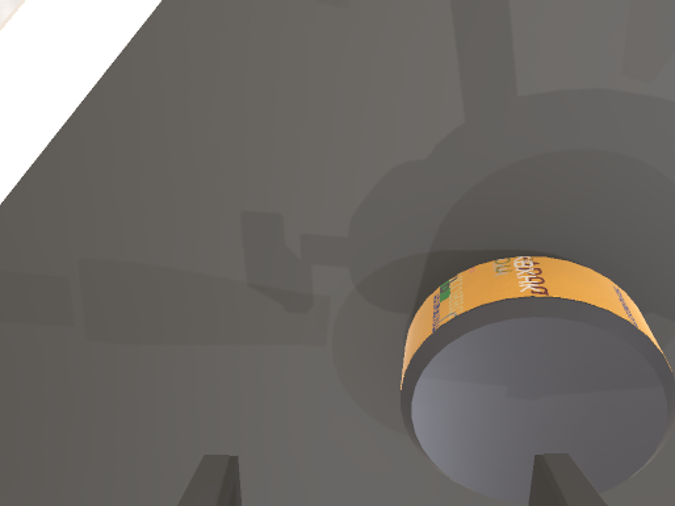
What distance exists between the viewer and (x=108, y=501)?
0.962ft

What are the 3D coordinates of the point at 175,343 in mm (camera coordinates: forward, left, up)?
(236, 68, -38)

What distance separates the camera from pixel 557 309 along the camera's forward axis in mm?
160

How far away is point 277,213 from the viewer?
20.0 centimetres

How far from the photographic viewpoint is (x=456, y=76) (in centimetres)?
16.8

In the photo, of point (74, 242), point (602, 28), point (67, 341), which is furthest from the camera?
point (67, 341)

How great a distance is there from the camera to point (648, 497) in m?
0.229

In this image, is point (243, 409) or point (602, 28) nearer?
point (602, 28)

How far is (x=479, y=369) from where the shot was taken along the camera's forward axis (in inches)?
6.78

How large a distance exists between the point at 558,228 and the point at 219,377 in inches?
5.85

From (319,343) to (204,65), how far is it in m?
0.111

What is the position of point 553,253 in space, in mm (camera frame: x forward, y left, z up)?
(188, -73, 0)

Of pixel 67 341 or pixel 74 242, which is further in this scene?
pixel 67 341

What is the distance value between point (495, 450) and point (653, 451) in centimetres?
4.8

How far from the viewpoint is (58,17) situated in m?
0.182

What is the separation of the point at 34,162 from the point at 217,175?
0.071m

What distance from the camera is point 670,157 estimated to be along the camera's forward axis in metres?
0.168
